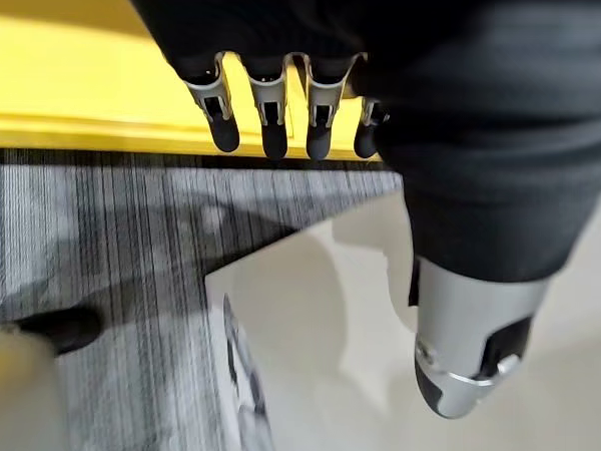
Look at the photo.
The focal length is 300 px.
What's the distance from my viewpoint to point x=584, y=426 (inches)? I'd estimate 3in.
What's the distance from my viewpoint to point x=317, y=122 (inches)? I'd estimate 6in.
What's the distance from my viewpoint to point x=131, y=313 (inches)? I'd estimate 20in.
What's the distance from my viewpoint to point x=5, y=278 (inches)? I'd estimate 18in.
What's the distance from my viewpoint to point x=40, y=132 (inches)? I'd estimate 14in.
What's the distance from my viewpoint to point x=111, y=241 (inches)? I'd estimate 20in.
